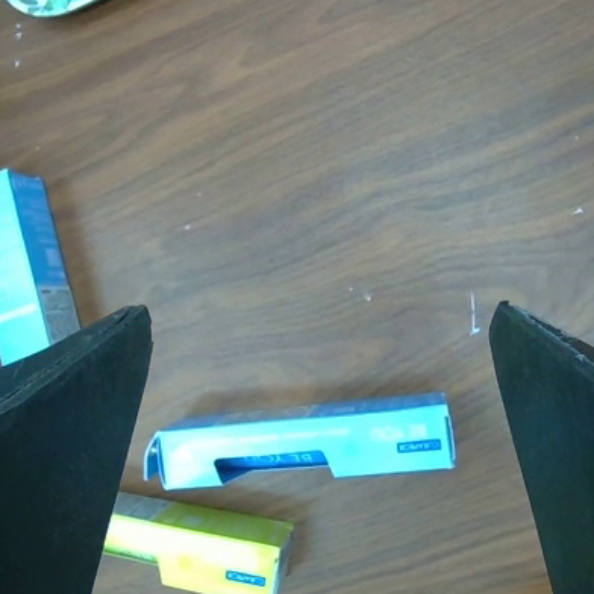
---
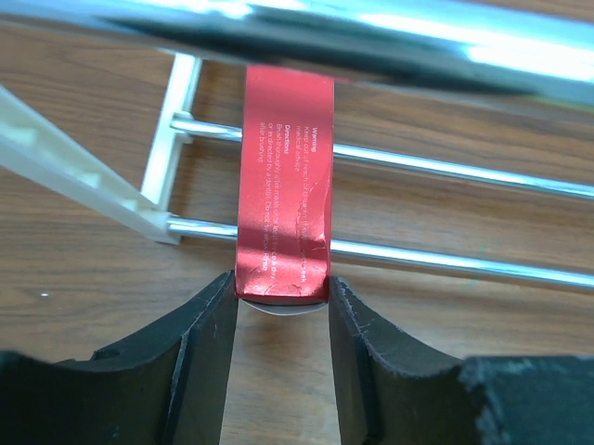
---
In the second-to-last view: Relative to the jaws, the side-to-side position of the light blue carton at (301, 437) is 1.1 cm to the left.
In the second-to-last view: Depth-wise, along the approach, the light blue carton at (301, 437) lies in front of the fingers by 4.2 cm.
